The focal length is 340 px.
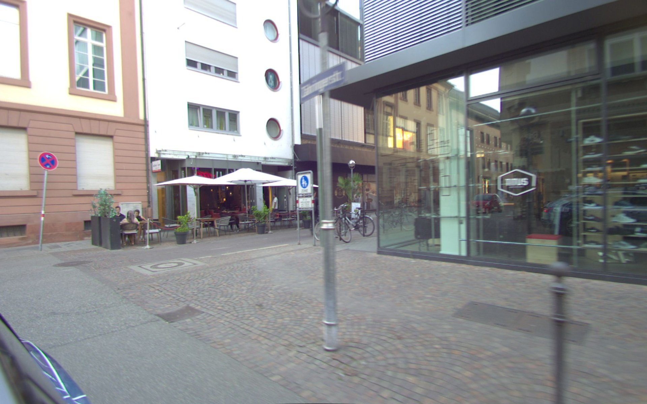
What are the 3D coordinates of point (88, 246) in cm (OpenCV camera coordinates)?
(-791, 154, 1158)

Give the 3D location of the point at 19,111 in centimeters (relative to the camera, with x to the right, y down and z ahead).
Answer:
(-1043, -305, 1173)

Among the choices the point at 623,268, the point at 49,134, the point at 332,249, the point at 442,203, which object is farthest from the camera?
the point at 49,134

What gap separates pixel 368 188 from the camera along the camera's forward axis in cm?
2666

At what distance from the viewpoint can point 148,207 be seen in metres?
14.7

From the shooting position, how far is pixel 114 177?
549 inches

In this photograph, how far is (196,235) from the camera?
14087 millimetres

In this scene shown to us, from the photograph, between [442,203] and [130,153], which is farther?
[130,153]

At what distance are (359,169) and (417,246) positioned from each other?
57.2 feet

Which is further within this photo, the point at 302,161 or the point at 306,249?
the point at 302,161

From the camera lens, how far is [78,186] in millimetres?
13176

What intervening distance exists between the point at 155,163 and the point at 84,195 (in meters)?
2.86

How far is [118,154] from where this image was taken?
45.9 feet

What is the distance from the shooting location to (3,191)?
1153cm

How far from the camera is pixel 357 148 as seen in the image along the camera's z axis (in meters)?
26.0

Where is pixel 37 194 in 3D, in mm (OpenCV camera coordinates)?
(-10098, -234, 12084)

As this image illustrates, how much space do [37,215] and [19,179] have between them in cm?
137

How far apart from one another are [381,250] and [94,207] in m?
9.95

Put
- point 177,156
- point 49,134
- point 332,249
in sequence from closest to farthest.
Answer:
point 332,249 < point 49,134 < point 177,156

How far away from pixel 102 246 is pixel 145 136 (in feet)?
18.6

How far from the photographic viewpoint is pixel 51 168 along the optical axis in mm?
11023

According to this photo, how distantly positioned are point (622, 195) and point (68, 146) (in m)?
16.1
